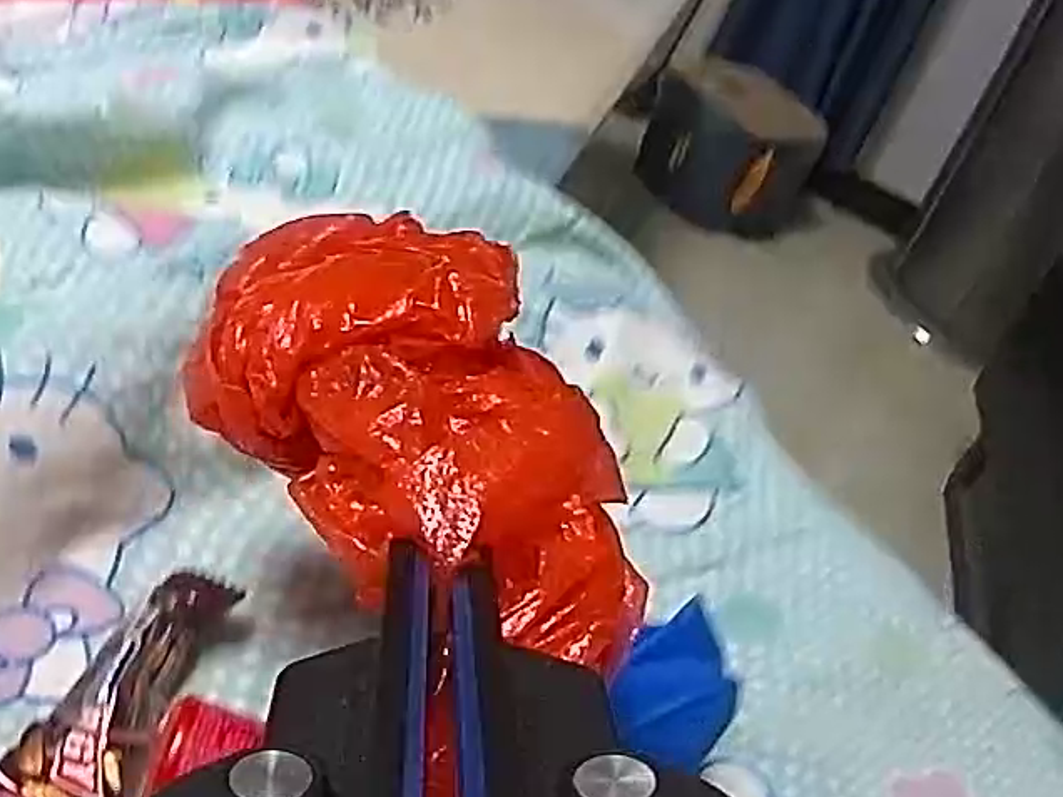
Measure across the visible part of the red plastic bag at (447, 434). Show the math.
Actual size ≈ 8.3 cm
Edges: (261, 239), (633, 630)
Size in the image = √((633 − 261)² + (630 − 239)²) = 540 px
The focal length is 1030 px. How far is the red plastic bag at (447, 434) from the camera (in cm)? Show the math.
Depth = focal length × actual size ÷ size in the image = 1030 × 8.3 ÷ 540 = 15.8 cm
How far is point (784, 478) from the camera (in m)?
0.341
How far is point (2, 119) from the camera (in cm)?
31.8
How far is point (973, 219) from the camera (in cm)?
173.6
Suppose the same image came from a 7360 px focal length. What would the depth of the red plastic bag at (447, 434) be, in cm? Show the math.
Depth = focal length × actual size ÷ size in the image = 7360 × 8.3 ÷ 540 = 113.1 cm
